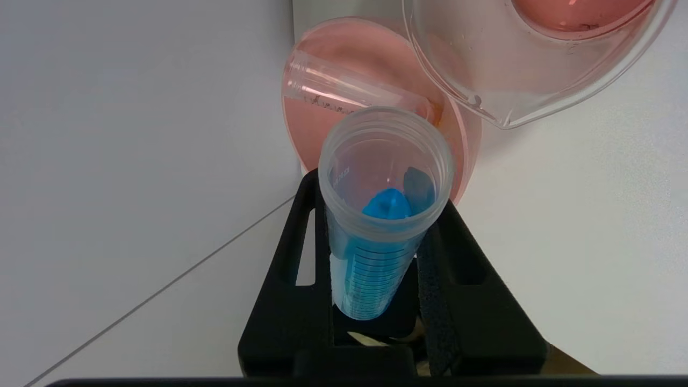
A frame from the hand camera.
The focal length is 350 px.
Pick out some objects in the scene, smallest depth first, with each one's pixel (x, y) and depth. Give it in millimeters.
clear glass beaker: [512, 63]; 222 mm
pink round dish: [371, 49]; 251 mm

